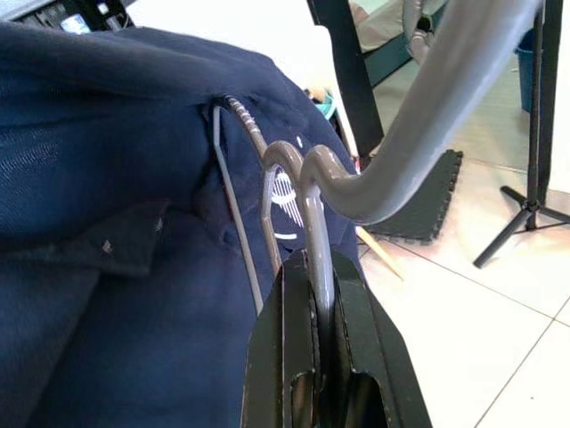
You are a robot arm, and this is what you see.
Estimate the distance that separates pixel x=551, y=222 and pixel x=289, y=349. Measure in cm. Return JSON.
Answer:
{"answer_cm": 110.2}
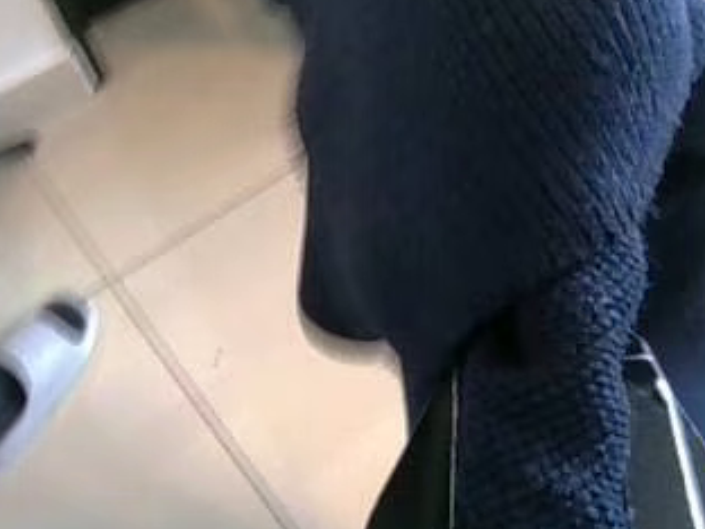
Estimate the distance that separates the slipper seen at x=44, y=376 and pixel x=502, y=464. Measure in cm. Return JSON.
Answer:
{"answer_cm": 108.9}
